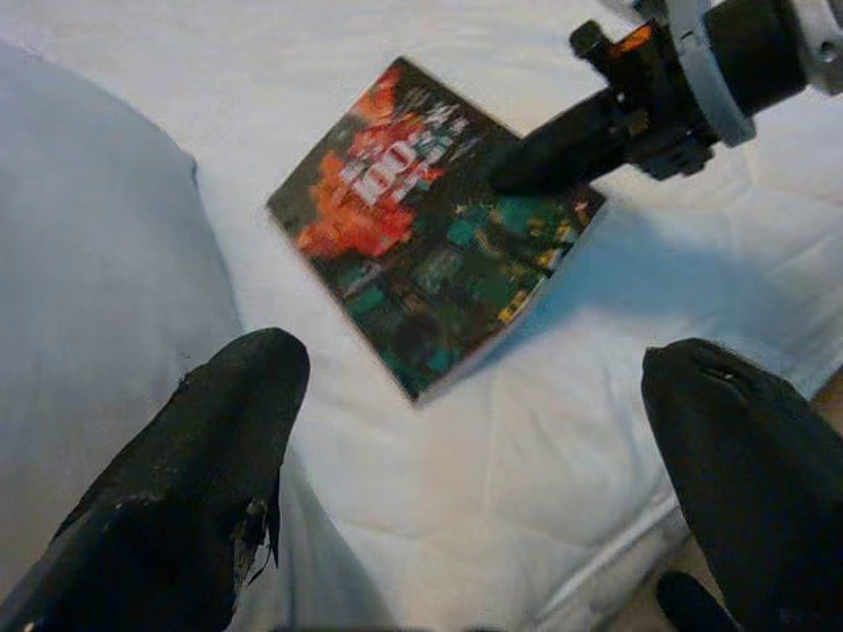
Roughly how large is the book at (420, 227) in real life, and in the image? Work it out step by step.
Physical size: about 14.4 cm
Edge pixels: (345, 309), (510, 132)
Apparent size = sqrt((510 - 345)^2 + (309 - 132)^2) = 242 px
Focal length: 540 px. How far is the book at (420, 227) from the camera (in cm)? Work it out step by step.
Distance = focal length * physical size / apparent size = 540 * 14.4 / 242 = 32.1 cm
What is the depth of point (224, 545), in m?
0.069
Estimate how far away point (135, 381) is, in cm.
18.6
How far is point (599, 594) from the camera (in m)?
0.311
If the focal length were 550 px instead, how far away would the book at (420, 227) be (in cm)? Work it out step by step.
Distance = focal length * physical size / apparent size = 550 * 14.4 / 242 = 32.7 cm
